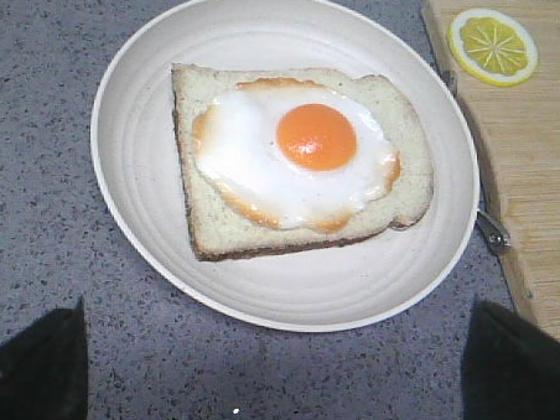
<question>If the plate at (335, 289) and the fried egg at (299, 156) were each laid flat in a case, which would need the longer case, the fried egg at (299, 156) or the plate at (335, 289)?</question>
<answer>The plate</answer>
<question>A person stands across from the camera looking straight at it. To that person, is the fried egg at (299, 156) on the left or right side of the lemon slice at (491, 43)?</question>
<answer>Right</answer>
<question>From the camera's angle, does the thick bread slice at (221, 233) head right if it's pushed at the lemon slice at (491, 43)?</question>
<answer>Yes</answer>
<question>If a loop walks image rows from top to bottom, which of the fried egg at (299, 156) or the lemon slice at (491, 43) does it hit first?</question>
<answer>The lemon slice</answer>
